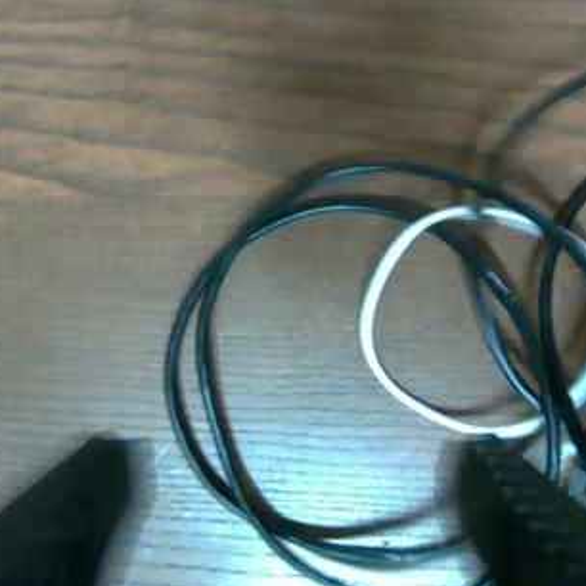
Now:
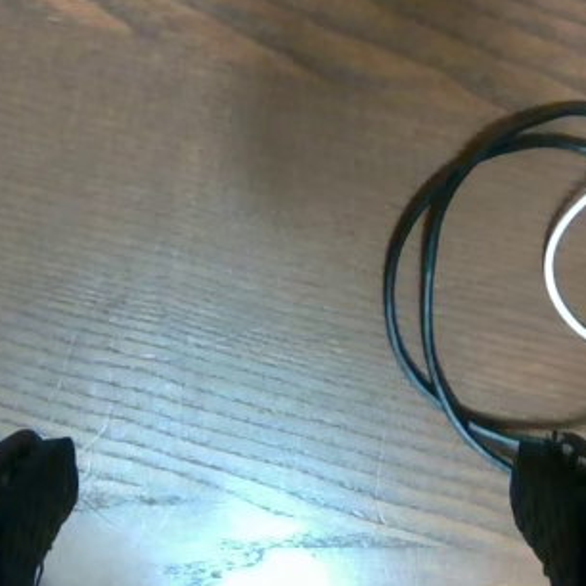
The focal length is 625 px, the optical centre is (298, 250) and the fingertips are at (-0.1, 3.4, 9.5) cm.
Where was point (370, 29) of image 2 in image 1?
[134, 133]
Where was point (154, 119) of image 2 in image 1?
out of view
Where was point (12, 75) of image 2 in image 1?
out of view
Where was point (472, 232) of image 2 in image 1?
[265, 319]
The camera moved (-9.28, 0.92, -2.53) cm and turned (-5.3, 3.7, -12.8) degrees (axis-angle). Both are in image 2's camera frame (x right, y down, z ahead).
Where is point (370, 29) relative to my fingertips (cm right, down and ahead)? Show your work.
Match in image 1: (134, 133)
Lens distortion: small
Corrected for the turn = (134, 133) rotated by (5.3, -3.7, 12.8) degrees = (124, 30)
Parallax in x = 124 - 370 = -246 px
Pixels from centre = 124 - 298 = -174 px
Depth = (focal length × move right - pixels from centre × move ahead) / parallax = (625 × (-9.28) - (-174) × (-2.53)) / (-246) = (-5800 - 440.22) / (-246) = -6240.22 / (-246) = 25.4 cm
Right of the camera = (x - centre x) × depth / focal length = (370 - 298) × 25.4 / 625 = 2.9 cm
Down from the camera = (y - centre y) × depth / focal length = (29 - 250) × 25.4 / 625 = -9.0 cm
From the fingertips = (right, down, depth) - fingertips = (2.9, -9.0, 25.4) - (-0.1, 3.4, 9.5) = (3.0, -12.4, 15.9) cm
If I closed now, would that point be between the fingertips? no
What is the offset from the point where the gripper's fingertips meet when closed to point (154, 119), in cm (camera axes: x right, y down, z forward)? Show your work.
Match in image 1: out of view, so can't triangulate
Estimated depth ≈ 25.1 cm
Right of the camera = (x - centre x) × depth / focal length = (154 - 298) × 25.1 / 625 = -5.8 cm
Down from the camera = (y - centre y) × depth / focal length = (119 - 250) × 25.1 / 625 = -5.3 cm
From the fingertips = (right, down, depth) - fingertips = (-5.8, -5.3, 25.1) - (-0.1, 3.4, 9.5) = (-5.7, -8.7, 15.6) cm
If I closed now, would that point be between the fingertips? no
